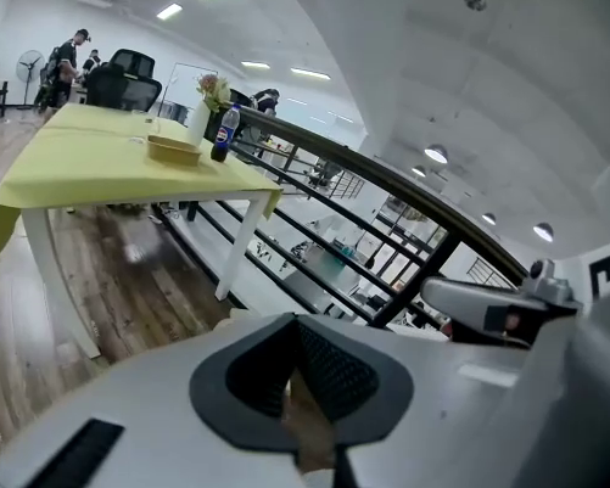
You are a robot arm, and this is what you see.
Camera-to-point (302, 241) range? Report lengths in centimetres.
470
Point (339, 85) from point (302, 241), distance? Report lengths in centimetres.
424
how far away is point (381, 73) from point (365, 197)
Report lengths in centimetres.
403
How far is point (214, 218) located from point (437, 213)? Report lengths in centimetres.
150
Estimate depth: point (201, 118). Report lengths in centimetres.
55
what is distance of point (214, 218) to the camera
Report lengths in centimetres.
143
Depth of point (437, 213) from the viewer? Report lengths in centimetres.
60
